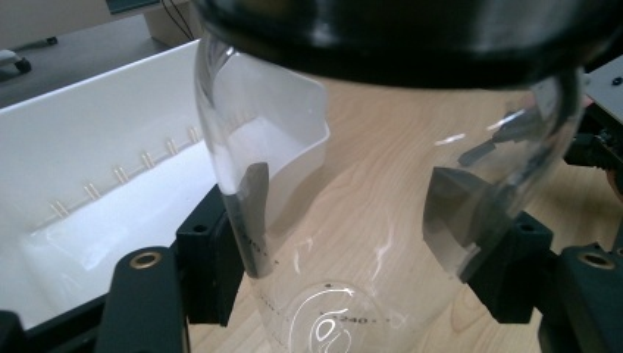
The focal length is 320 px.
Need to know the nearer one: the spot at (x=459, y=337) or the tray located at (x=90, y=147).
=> The spot at (x=459, y=337)
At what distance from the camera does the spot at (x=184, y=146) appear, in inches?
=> 12.2 inches
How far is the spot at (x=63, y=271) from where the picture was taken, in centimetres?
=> 22.1 centimetres
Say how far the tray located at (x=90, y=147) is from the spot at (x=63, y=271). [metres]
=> 0.094 metres
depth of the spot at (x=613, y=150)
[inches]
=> 8.6 inches
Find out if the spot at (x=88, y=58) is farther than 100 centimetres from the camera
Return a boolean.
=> True
